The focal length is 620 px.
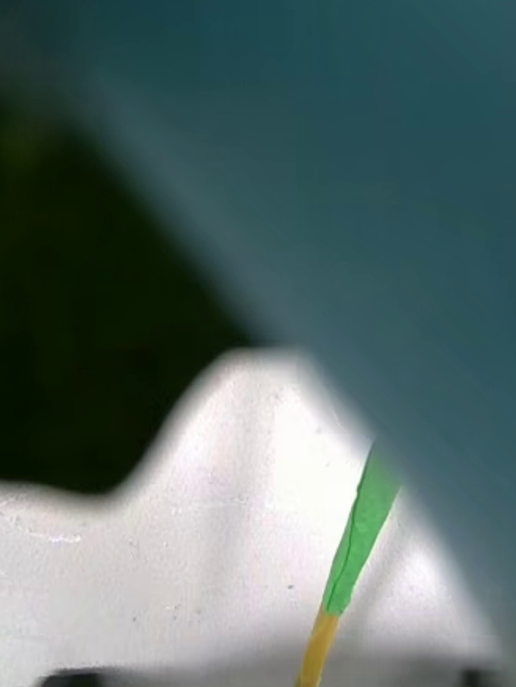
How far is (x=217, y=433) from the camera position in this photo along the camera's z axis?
8.4 centimetres

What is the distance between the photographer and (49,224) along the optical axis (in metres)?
0.078

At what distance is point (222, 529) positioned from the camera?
0.288ft

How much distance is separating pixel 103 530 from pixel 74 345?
0.093 ft

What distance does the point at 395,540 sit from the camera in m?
0.087

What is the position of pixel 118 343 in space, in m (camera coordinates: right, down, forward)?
(-0.018, 0.000, 0.080)

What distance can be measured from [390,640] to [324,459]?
0.033m

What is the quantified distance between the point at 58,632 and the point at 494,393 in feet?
0.244

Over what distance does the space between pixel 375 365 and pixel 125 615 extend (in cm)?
5.4

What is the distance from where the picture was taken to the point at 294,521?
3.43 inches

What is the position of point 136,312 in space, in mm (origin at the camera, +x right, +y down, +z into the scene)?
(-15, -4, 79)

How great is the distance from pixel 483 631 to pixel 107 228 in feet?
0.259

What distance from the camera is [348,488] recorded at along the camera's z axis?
85 millimetres

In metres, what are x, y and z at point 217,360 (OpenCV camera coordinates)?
(-0.005, 0.002, 0.081)

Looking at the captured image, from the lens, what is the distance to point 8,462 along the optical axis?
85 millimetres

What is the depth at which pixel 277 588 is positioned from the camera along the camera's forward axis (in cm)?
9.0

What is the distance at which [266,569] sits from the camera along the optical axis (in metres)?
0.089
